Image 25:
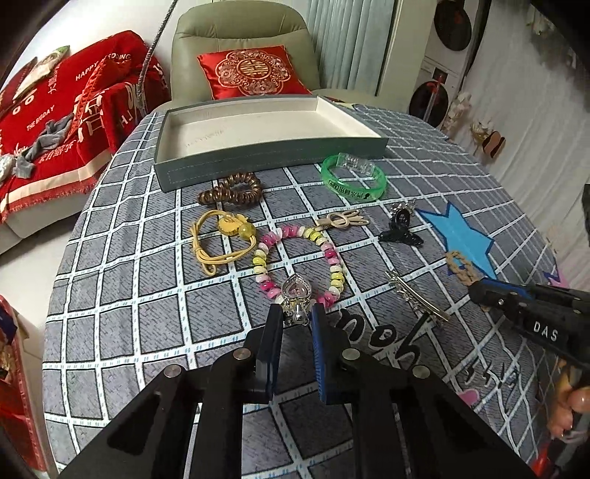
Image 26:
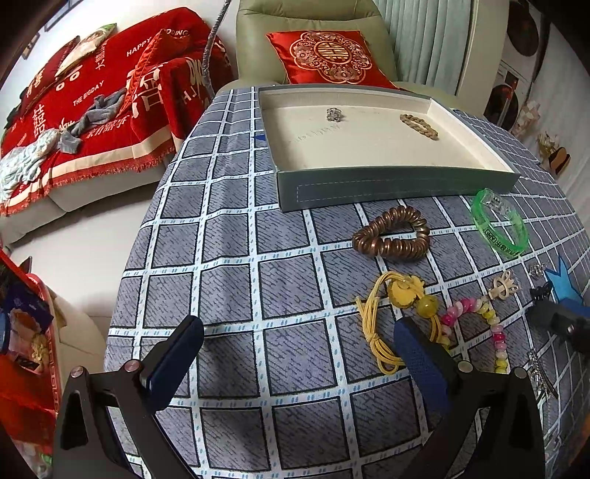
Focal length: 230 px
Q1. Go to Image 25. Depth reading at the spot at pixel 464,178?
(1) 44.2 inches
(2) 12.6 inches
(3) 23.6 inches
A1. 2

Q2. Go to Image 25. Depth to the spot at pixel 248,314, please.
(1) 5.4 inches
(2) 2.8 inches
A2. 1

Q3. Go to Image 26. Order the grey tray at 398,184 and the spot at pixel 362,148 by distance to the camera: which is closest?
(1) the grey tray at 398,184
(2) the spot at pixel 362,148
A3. 1

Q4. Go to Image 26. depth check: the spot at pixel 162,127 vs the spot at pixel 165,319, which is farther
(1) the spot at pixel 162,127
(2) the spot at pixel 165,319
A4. 1

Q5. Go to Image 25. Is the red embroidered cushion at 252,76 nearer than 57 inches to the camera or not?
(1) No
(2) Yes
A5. 2

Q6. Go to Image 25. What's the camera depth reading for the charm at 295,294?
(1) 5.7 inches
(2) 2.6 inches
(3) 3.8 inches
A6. 1

